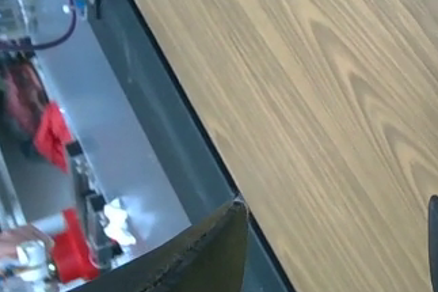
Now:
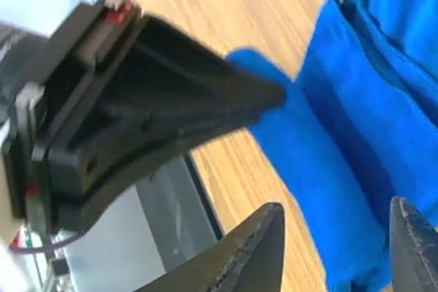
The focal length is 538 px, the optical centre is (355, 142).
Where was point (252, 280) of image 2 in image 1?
on the gripper
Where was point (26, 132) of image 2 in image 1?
out of view
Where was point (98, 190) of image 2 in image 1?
moved
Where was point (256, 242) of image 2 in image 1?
on the gripper
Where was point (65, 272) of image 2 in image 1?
[80, 153]
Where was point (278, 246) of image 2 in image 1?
on the gripper
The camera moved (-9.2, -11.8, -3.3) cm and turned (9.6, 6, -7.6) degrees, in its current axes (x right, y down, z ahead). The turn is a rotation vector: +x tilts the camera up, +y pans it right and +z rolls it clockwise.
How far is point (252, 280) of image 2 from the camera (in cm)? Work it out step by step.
Same point in image 1: it moves with the camera, so can't triangulate
Estimated depth ≈ 9.9 cm
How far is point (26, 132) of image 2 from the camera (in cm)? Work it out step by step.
Same point in image 1: out of view, so can't triangulate
Estimated depth ≈ 19.6 cm
